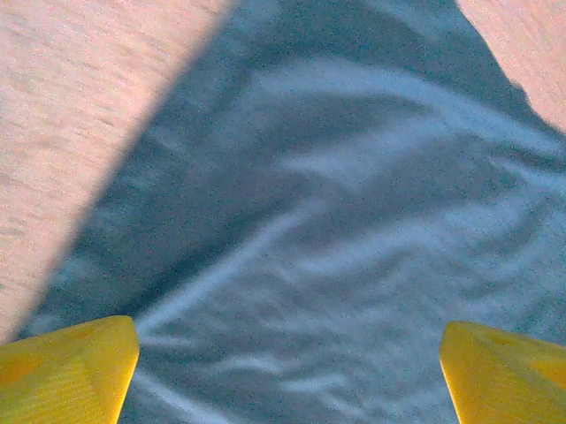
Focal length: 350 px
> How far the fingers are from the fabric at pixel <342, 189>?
approximately 14.2 centimetres
